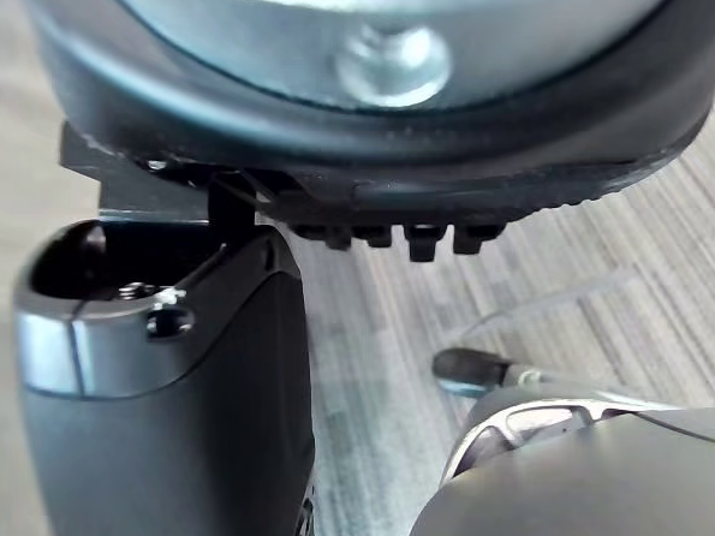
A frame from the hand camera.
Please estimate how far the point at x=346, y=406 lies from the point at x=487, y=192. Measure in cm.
Around 56.3 cm, point to point.
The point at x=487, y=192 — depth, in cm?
I'd estimate 6.5 cm.
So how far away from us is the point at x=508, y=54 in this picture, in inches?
1.8 in from the camera.
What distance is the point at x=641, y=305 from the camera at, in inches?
About 19.9 in.
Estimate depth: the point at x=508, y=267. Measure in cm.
Looks like 55.6 cm.
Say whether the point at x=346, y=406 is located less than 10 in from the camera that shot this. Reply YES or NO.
NO
